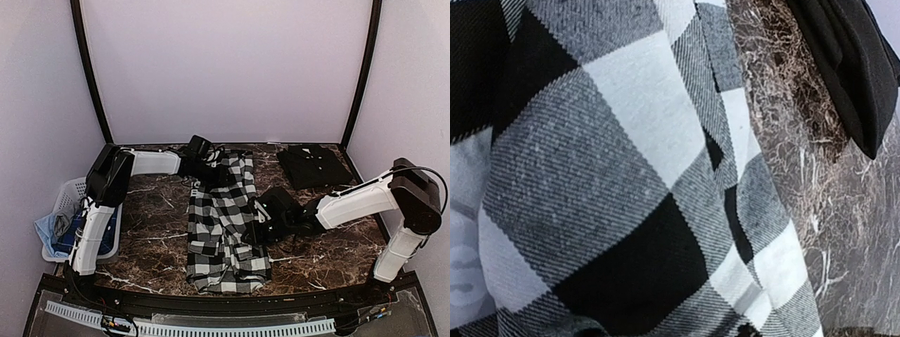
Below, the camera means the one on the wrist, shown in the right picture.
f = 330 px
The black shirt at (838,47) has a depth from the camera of 22.4cm.
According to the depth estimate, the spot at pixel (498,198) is 6.5cm from the camera.
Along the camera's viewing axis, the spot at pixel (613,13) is 8.1cm out.
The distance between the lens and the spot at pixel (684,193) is 9.1cm.
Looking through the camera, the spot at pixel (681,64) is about 10.0cm away.
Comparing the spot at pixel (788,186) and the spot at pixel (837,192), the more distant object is the spot at pixel (837,192).
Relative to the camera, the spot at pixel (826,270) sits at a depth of 20.8cm.
